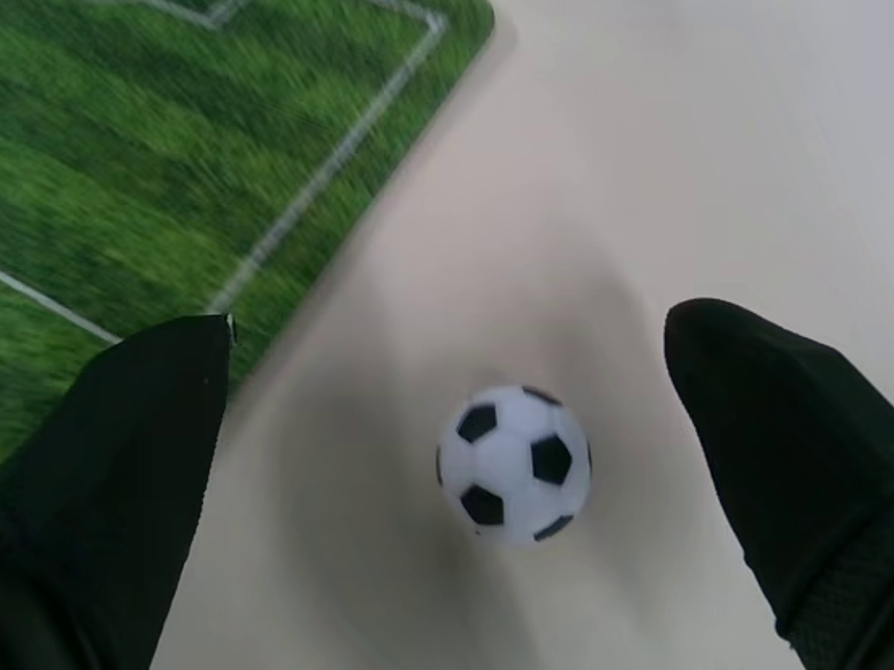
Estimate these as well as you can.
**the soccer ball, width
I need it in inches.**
0.9 inches

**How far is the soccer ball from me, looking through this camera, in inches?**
3.8 inches

